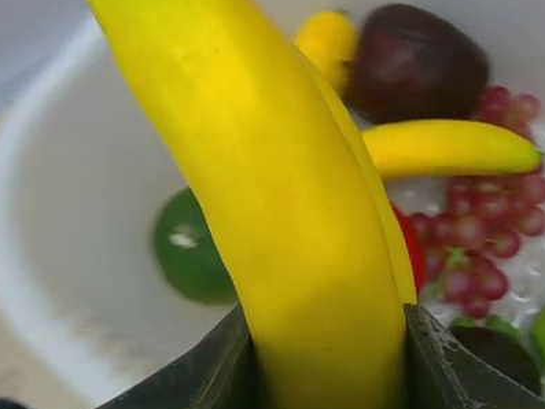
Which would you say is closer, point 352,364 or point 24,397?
point 352,364

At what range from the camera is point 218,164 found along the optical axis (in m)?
0.107

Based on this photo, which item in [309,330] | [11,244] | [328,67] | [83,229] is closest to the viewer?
[309,330]

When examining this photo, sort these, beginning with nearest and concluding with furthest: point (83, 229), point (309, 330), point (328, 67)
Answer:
point (309, 330) < point (83, 229) < point (328, 67)

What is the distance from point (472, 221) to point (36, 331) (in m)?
0.215

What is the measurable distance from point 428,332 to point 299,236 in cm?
3.3

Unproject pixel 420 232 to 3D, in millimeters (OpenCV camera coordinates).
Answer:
(85, 16, 332)

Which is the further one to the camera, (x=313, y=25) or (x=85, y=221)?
(x=313, y=25)

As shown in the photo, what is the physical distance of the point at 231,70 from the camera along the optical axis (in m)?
0.106

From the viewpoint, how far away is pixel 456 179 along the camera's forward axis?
0.342 meters

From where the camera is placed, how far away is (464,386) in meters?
0.087

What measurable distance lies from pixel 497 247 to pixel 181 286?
179mm

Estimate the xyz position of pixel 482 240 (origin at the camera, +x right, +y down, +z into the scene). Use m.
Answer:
(0.115, 0.020, 0.313)

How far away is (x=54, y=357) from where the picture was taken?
237 millimetres

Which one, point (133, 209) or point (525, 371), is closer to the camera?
point (525, 371)

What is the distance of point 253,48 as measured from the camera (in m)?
0.108

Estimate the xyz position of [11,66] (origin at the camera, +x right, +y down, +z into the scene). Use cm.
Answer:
(-19.4, -10.3, 47.4)

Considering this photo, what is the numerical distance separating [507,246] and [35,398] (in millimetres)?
309

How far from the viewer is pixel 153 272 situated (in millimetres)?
346

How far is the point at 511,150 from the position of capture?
30.7 cm

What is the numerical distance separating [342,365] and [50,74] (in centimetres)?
22.8

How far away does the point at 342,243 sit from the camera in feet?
0.355

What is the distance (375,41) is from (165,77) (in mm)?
250
